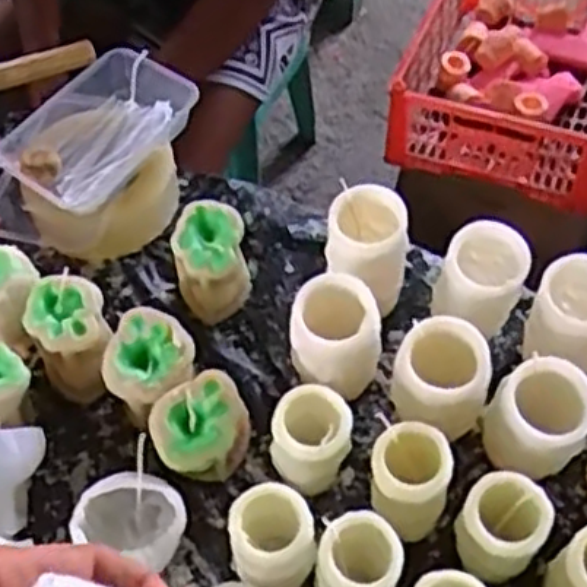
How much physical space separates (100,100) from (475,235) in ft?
1.227

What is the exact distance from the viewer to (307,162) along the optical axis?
174.0 cm

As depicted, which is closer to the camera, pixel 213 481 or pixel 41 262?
pixel 213 481

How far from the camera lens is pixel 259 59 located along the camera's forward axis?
118.0 cm

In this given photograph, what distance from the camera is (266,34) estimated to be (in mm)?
1177

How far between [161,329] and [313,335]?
117 mm

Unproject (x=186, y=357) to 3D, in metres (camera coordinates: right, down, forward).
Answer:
(-0.079, 0.046, 0.675)

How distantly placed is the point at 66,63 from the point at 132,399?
1.366 ft

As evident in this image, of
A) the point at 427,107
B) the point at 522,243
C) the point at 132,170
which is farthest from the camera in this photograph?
the point at 427,107

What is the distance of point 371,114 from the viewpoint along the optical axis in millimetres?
1821

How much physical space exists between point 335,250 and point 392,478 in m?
0.176

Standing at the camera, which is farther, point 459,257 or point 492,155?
point 492,155

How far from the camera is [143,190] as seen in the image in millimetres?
776

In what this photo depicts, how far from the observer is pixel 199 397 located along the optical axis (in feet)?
2.133

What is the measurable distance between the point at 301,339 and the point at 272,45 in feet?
2.123

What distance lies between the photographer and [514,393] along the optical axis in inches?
24.63

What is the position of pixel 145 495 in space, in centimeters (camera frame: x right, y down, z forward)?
(-10.3, 14.0, 64.9)

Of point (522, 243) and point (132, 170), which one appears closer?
point (522, 243)

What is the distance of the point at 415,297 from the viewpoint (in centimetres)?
78.5

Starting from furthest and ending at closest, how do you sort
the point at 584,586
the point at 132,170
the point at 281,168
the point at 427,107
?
the point at 281,168, the point at 427,107, the point at 132,170, the point at 584,586

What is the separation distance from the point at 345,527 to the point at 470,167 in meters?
0.847

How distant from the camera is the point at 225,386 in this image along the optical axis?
0.656 metres

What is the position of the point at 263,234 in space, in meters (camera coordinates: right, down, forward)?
(-0.026, -0.051, 0.795)
